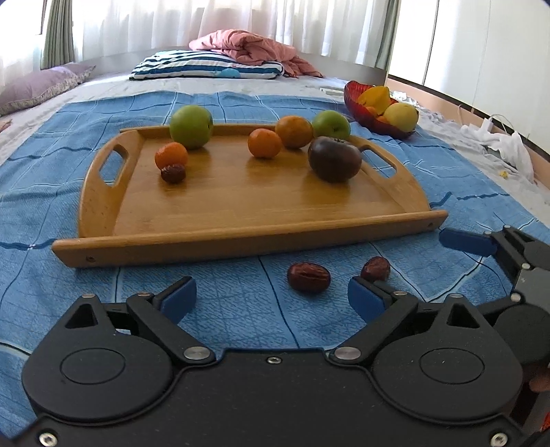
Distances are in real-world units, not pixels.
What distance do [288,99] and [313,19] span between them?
1.279 meters

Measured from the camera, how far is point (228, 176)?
0.272 meters

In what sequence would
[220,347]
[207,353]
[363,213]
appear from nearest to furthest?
[207,353] → [220,347] → [363,213]

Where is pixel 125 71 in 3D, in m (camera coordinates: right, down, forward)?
(-0.899, -0.878, 1.181)

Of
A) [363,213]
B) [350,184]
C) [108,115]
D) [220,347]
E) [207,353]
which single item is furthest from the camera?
[108,115]

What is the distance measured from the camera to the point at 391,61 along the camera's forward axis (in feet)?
4.712

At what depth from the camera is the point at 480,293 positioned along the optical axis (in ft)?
0.561

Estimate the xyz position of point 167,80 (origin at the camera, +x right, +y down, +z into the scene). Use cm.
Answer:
(-41.6, -53.0, 84.2)

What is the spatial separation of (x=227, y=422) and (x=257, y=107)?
57.3cm

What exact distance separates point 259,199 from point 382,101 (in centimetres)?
50.2

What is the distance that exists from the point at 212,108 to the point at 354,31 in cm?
161.8

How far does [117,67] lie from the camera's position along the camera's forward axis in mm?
1182

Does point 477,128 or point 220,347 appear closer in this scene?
point 220,347

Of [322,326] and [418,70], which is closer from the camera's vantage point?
[322,326]

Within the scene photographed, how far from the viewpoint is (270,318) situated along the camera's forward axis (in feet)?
0.491

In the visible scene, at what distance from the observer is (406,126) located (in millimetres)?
525

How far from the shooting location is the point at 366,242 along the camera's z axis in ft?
0.733

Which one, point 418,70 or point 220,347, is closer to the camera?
point 220,347

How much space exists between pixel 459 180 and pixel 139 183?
0.521 m

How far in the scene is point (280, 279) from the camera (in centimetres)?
17.7

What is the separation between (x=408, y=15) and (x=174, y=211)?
1896mm

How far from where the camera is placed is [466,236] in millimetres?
172

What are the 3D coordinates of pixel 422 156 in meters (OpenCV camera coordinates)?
(0.314, -0.127, 0.468)
